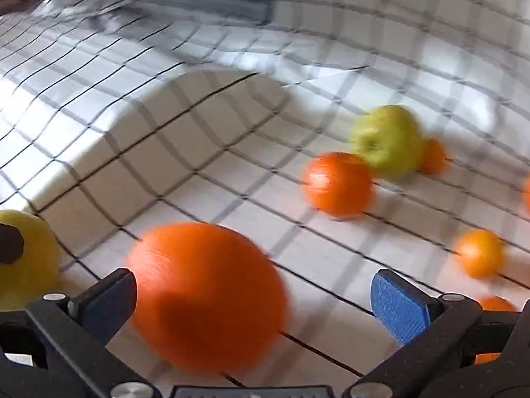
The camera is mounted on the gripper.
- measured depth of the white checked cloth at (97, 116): 310 mm
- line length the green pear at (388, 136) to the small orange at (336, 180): 61 mm
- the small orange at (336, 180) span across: 47 mm
